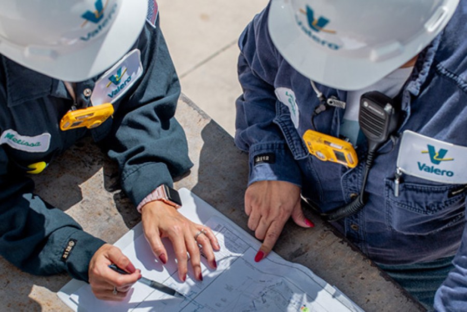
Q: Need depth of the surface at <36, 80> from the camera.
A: Looks like 1.42m.
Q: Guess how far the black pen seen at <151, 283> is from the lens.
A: That's 1.44m.
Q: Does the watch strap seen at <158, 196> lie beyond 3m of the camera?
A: no
